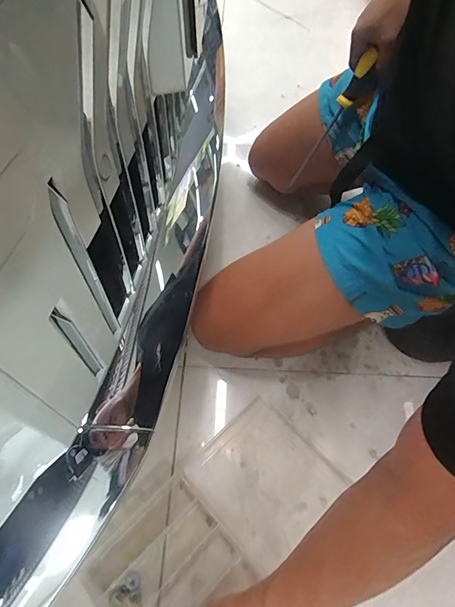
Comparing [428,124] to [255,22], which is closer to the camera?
[428,124]

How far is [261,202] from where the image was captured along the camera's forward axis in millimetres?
878

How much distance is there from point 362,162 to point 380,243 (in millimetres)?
117

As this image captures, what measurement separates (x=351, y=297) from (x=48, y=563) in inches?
16.92

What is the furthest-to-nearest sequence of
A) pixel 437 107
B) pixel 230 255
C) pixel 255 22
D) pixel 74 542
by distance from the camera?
1. pixel 255 22
2. pixel 230 255
3. pixel 437 107
4. pixel 74 542

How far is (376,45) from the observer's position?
524 mm

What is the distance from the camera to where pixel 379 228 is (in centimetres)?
46.2

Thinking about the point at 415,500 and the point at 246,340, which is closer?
the point at 415,500

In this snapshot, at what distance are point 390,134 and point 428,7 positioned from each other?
13.3 centimetres

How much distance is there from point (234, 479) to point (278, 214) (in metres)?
0.555

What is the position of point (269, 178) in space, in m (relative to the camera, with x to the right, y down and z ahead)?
(0.085, -0.252, 0.778)

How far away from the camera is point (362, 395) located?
656mm

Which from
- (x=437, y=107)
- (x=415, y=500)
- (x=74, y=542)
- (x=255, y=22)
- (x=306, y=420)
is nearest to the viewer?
(x=415, y=500)

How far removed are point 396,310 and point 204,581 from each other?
1.440 feet

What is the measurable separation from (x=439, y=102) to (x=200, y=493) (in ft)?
1.980

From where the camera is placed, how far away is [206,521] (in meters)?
0.551

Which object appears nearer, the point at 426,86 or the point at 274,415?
the point at 426,86

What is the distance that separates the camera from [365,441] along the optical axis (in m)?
0.612

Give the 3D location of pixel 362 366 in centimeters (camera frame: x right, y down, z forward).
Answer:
(24.4, 11.3, 69.2)

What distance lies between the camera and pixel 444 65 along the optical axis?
438mm

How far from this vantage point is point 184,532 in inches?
21.42

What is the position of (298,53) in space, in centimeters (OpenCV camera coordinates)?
(22.4, -79.5, 122.4)

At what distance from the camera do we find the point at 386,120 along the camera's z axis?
1.587ft
